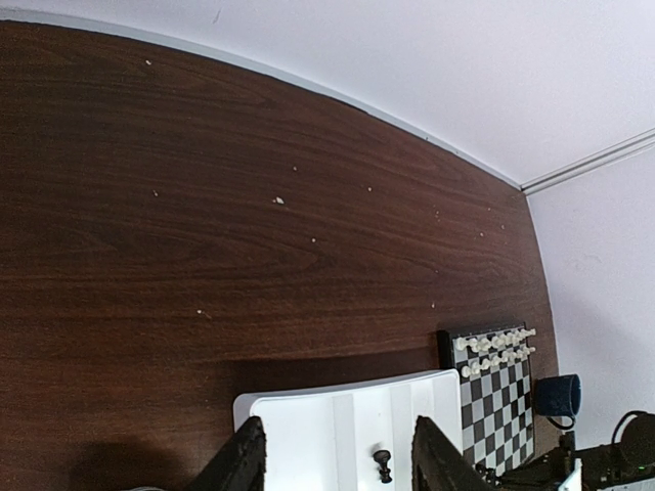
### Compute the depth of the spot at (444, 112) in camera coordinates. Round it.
~54 centimetres

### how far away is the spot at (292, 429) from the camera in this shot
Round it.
~29 centimetres

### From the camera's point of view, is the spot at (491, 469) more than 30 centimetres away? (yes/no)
Yes

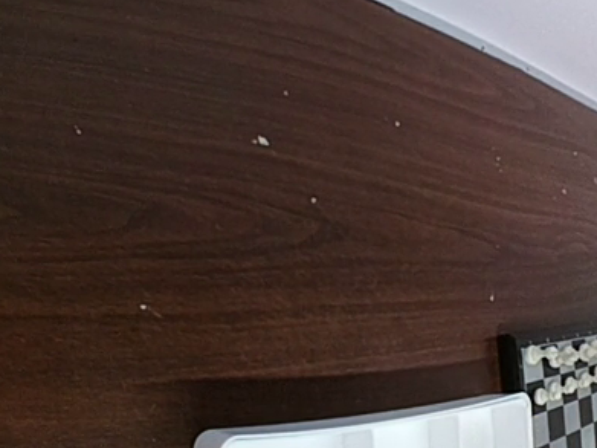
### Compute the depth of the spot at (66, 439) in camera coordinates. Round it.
~24 centimetres

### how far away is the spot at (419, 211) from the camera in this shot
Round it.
~42 centimetres

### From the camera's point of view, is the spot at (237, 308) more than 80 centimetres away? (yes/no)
No

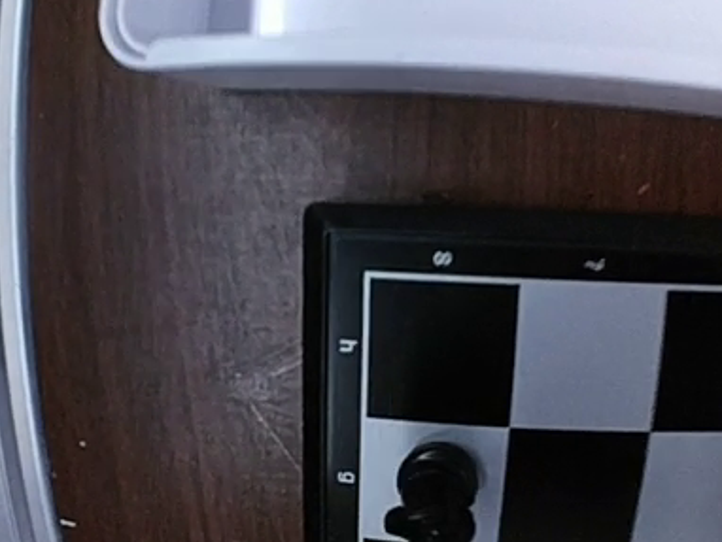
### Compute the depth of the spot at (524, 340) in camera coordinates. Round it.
~13 centimetres

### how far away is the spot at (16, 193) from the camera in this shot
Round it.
~17 centimetres

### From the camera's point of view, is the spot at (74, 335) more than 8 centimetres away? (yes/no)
Yes

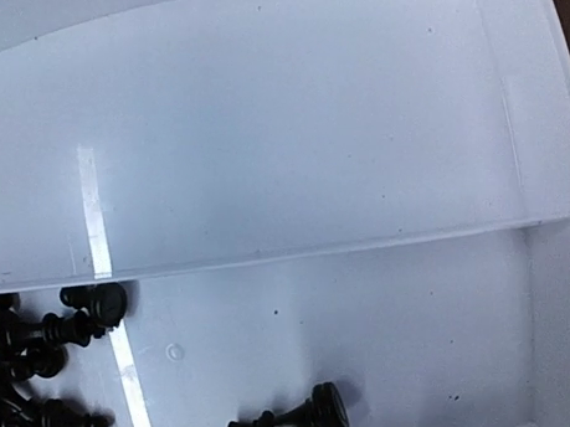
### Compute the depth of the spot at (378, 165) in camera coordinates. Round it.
~14 centimetres

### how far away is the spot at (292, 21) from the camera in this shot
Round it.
~14 centimetres

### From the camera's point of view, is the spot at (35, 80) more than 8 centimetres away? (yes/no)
Yes

